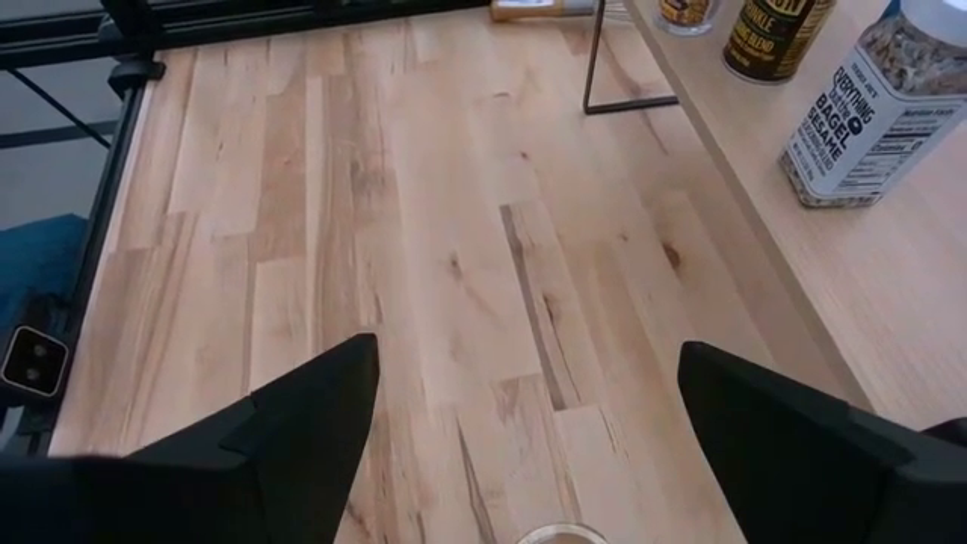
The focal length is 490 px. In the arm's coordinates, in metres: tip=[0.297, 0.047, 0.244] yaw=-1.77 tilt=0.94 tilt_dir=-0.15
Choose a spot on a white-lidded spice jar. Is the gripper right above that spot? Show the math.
White-lidded spice jar: at (892, 105)
Spot straight below the gripper: (524, 514)
Error right in the picture ~ 0.158 m
Error up in the picture ~ 0.131 m
Picture right, in the arm's axes = (cos(yaw), sin(yaw)) = (cos(-1.77), sin(-1.77)) = (-0.198, -0.980)
Picture up, in the arm's axes = (-sin(yaw), cos(yaw)) = (0.980, -0.198)
Move = error right * picture right + error up * picture up = 0.158 * (-0.198, -0.980) + 0.131 * (0.980, -0.198) = (0.097, -0.181) m
New position = tip + move = (0.297, 0.047) + (0.097, -0.181) = (0.394, -0.134) m
Distance to move = sqrt(0.097**2 + (-0.181)**2) = 0.205 m
Lined up (within 0.02 m)? 0.205 >= 0.02, so no
